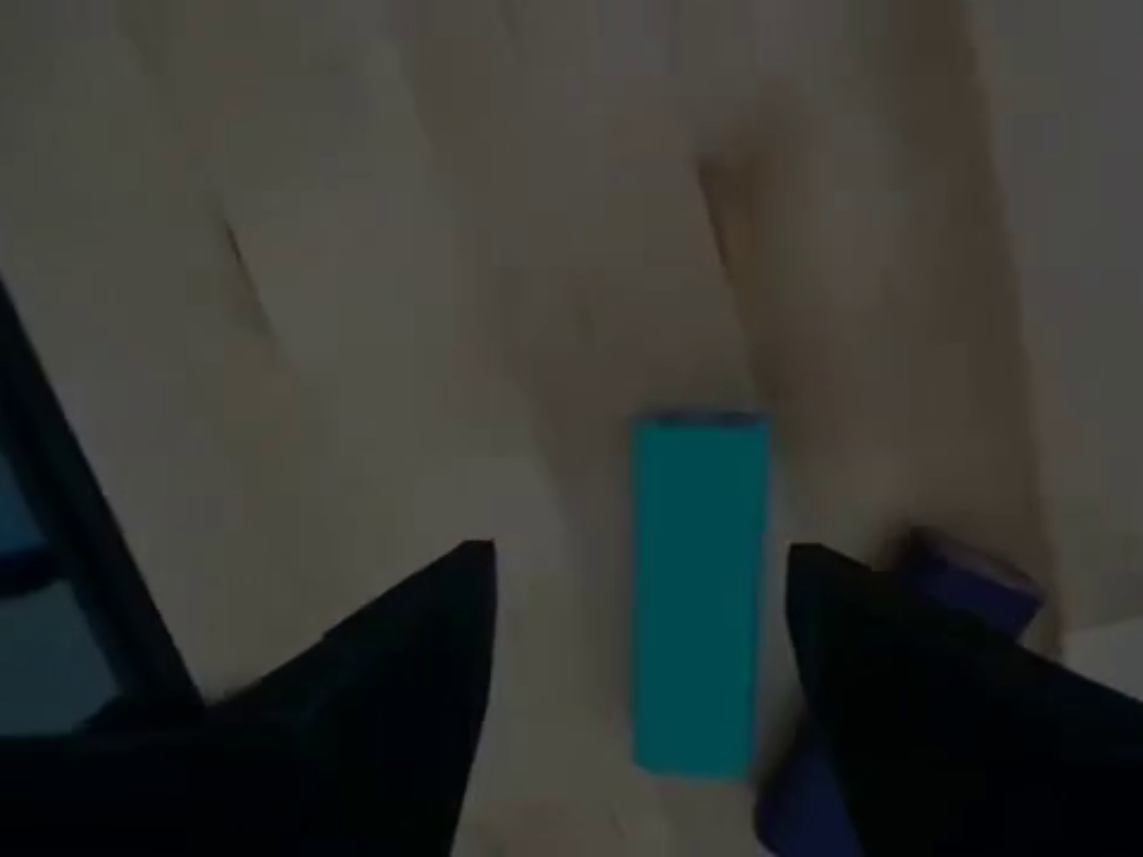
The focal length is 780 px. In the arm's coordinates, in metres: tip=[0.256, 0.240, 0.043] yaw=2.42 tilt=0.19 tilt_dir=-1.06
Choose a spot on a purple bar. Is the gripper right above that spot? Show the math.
Purple bar: pixel (967, 584)
Where the gripper would land: (664, 475)
Error right in the image ≈ 0.057 m
Error up in the image ≈ -0.019 m
Image right, in the arm's axes = (cos(yaw), sin(yaw)) = (cos(2.42), sin(2.42)) = (-0.751, 0.661)
Image up, in the arm's axes = (-sin(yaw), cos(yaw)) = (-0.661, -0.751)
Move = error right × image right + error up × image up = 0.057 × (-0.751, 0.661) + (-0.019) × (-0.661, -0.751) = (-0.030, 0.052) m
Goal = tip + move = (0.256, 0.240) + (-0.030, 0.052) = (0.226, 0.292) m
Length of the move = √((-0.030)² + 0.052²) = 0.060 m
Lined up (within 0.02 m)? 0.060 ≥ 0.02, so no
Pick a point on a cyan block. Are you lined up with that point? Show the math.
Cyan block: pixel (698, 591)
Where the gripper would land: (664, 475)
Error right in the image ≈ 0.007 m
Error up in the image ≈ -0.023 m
Image right, in the arm's axes = (cos(yaw), sin(yaw)) = (cos(2.42), sin(2.42)) = (-0.751, 0.661)
Image up, in the arm's axes = (-sin(yaw), cos(yaw)) = (-0.661, -0.751)
Move = error right × image right + error up × image up = 0.007 × (-0.751, 0.661) + (-0.023) × (-0.661, -0.751) = (0.010, 0.022) m
Goal = tip + move = (0.256, 0.240) + (0.010, 0.022) = (0.266, 0.262) m
Length of the move = √(0.010² + 0.022²) = 0.024 m
Lined up (within 0.02 m)? 0.024 ≥ 0.02, so no
